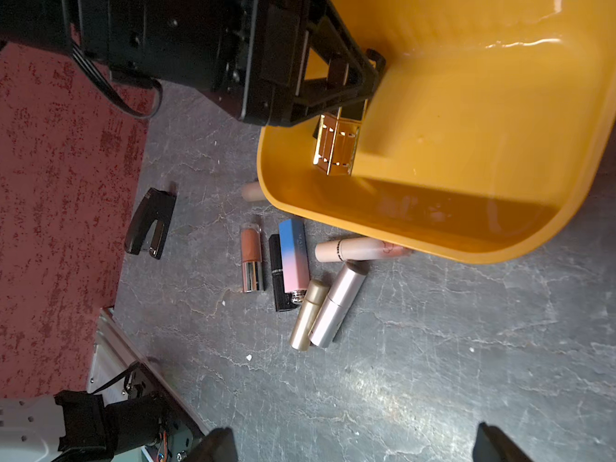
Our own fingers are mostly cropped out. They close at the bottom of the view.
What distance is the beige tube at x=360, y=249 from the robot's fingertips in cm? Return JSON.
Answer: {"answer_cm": 18.6}
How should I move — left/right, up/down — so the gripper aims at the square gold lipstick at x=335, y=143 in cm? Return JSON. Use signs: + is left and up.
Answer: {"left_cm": 1.4, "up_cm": 6.3}
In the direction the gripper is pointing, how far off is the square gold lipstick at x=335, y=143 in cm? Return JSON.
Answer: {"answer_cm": 18.3}
